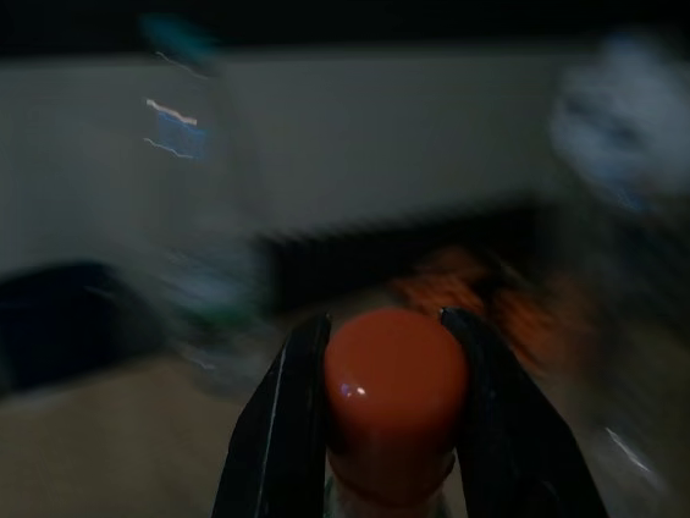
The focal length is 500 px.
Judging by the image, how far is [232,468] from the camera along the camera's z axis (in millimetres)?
65

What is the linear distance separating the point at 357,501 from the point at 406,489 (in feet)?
0.035

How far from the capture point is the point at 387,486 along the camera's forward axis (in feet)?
0.269

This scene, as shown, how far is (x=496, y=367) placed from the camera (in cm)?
7.8

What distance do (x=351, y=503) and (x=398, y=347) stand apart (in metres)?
0.031

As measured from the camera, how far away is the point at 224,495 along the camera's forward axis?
2.47 inches

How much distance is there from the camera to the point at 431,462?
0.259 ft

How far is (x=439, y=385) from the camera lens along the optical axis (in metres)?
0.077

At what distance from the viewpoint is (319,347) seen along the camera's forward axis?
83 millimetres

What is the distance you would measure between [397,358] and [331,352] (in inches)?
0.43

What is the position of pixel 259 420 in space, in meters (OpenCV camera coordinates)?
(-0.012, 0.023, 0.070)

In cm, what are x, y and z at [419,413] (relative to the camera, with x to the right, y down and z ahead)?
(1.1, 2.3, 7.4)

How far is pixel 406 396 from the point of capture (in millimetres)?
75

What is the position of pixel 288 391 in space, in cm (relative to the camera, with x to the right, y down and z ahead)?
(-0.8, 2.0, 7.4)

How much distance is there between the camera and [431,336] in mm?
84
